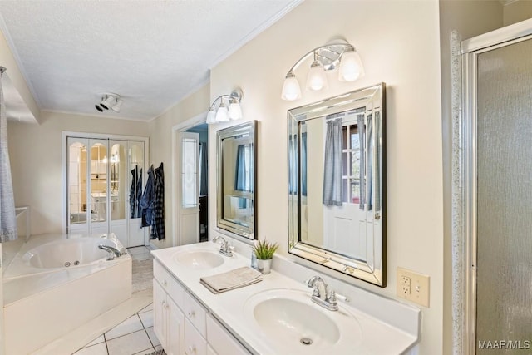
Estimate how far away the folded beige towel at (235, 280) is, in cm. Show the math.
Edges: (205, 286), (260, 272)
Physical size ≈ 31.7 cm
Apparent size = √((260 - 205)² + (286 - 272)²) = 57 px
Focal length ≈ 280 px
Depth = focal length · physical size / apparent size = 280 · 31.7 / 57 = 155.7 cm
